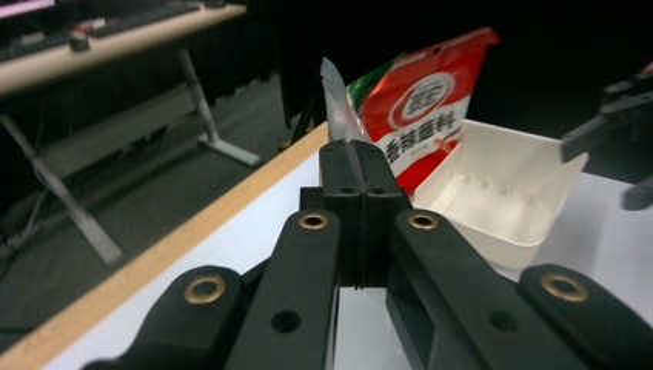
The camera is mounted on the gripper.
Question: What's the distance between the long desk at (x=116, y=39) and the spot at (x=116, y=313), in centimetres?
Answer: 108.5 cm

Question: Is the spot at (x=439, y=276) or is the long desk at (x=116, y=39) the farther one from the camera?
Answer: The long desk at (x=116, y=39)

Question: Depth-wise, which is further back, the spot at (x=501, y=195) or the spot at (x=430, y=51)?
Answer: The spot at (x=501, y=195)

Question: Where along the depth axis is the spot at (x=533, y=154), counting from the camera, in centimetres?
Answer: 40.5 cm

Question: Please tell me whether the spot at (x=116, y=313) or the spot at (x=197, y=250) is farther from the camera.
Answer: The spot at (x=197, y=250)

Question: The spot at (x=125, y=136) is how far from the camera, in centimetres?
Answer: 157.0 cm

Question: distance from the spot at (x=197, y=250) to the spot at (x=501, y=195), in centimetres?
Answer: 41.3 cm

